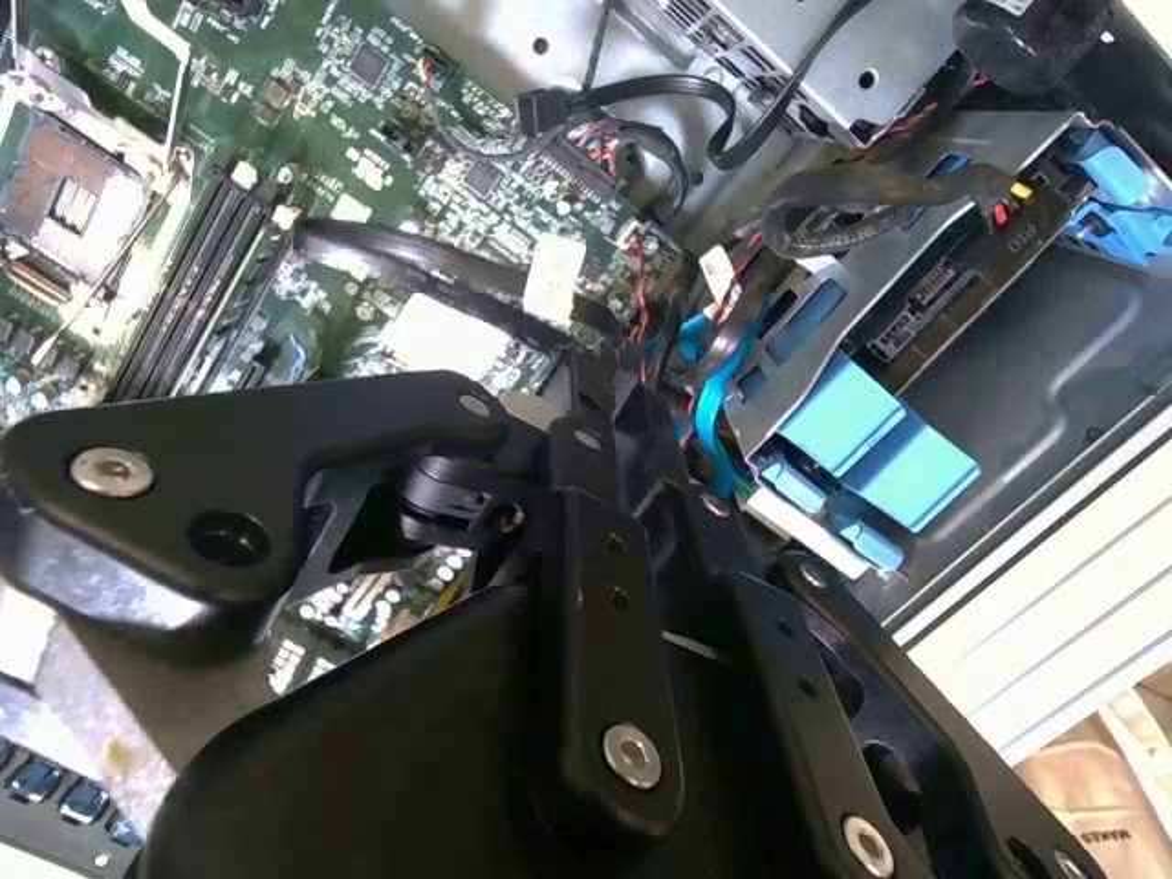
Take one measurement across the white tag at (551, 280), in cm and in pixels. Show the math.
Actual size: about 1.3 cm
Edge pixels: (527, 275), (575, 285)
Size in pixels = sqrt((575 - 527)^2 + (285 - 275)^2) = 49 px
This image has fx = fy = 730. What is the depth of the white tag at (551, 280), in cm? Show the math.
Distance = focal length * actual size / size in pixels = 730 * 1.3 / 49 = 19.4 cm
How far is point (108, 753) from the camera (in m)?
0.06
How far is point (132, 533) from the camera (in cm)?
6.4
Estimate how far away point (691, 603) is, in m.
0.10
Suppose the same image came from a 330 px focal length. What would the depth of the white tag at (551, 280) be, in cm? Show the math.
Distance = focal length * actual size / size in pixels = 330 * 1.3 / 49 = 8.8 cm
